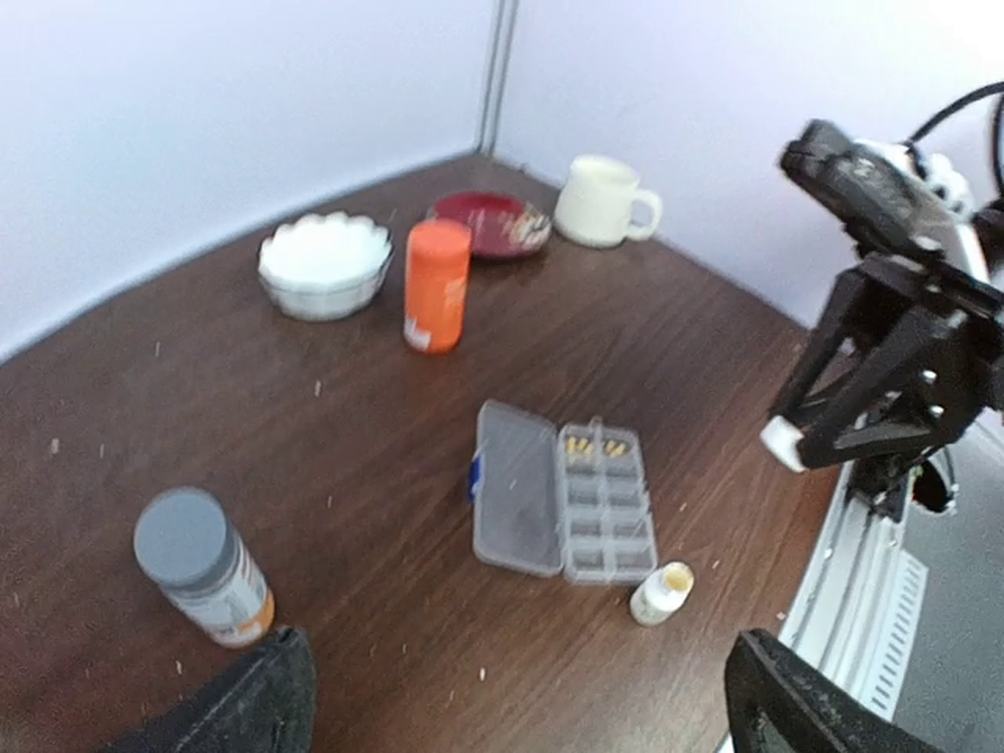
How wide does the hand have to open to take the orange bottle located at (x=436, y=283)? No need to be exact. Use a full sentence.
A grasp on the orange bottle located at (x=436, y=283) requires a jaw opening of about 5 cm.
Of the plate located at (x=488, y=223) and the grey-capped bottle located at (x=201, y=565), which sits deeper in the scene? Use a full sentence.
Comparing how far the plate located at (x=488, y=223) and the grey-capped bottle located at (x=201, y=565) are from the camera, the farther is the plate.
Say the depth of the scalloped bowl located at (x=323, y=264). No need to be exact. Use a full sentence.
Relative to the camera, the scalloped bowl located at (x=323, y=264) sits at a depth of 53 cm.
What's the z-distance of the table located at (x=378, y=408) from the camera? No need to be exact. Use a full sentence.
The camera sees the table located at (x=378, y=408) at a depth of 43 cm.
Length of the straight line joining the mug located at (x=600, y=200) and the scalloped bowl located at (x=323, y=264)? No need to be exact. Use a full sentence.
The distance separating the mug located at (x=600, y=200) and the scalloped bowl located at (x=323, y=264) is roughly 34 cm.
